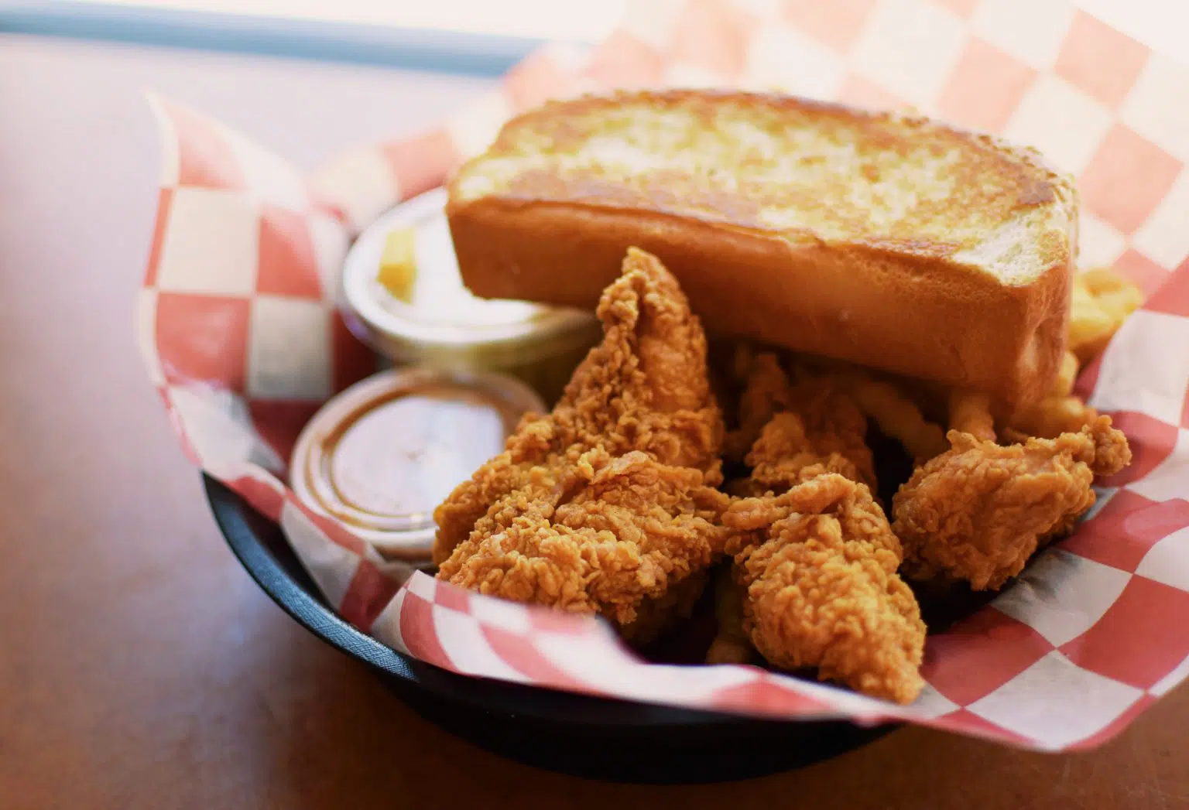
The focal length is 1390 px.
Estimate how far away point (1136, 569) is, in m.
0.243
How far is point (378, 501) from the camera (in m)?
0.291
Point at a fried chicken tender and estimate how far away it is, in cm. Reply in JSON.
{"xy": [605, 473], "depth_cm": 25.1}
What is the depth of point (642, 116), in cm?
30.9
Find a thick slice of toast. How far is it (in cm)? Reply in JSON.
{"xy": [789, 228], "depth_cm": 27.3}
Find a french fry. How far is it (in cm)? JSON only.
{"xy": [729, 623], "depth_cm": 24.8}
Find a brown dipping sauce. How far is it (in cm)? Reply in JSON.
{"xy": [405, 450], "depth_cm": 30.3}
